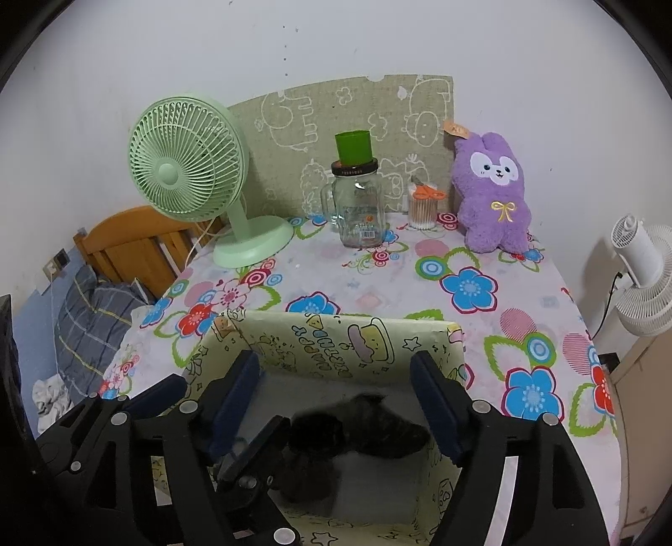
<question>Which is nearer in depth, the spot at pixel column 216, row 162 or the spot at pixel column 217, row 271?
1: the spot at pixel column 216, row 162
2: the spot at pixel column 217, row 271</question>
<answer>1</answer>
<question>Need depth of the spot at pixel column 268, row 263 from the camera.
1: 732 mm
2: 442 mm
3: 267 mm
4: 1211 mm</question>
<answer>2</answer>
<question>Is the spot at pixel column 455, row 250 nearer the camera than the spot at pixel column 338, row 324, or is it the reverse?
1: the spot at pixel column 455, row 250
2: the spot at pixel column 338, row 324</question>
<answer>2</answer>
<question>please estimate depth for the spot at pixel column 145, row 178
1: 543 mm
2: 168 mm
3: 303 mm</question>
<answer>3</answer>
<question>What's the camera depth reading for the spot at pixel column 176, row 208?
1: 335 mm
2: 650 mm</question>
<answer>1</answer>
